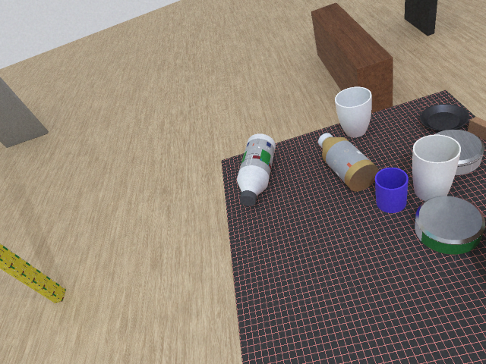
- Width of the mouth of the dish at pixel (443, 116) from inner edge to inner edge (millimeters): 77
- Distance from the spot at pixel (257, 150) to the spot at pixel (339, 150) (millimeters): 155
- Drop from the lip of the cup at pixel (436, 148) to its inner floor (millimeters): 87
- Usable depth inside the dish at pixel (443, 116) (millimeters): 10
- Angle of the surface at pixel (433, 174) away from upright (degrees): 2
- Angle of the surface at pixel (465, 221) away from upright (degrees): 90
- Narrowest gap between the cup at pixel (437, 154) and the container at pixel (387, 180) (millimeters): 12
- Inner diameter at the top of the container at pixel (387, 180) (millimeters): 43
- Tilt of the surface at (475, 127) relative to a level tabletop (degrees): 89
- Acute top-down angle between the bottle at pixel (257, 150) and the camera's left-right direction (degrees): 78
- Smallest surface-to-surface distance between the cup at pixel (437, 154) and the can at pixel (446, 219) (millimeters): 10
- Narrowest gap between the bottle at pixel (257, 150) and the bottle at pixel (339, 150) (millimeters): 89
